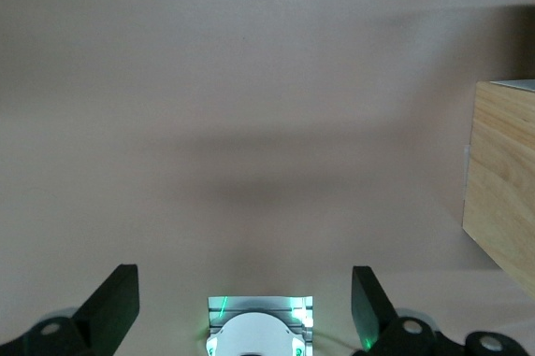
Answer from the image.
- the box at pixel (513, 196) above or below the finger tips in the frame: above
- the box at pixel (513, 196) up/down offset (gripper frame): 3.6cm down
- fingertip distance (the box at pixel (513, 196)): 41.1cm
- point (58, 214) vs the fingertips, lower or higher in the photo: higher
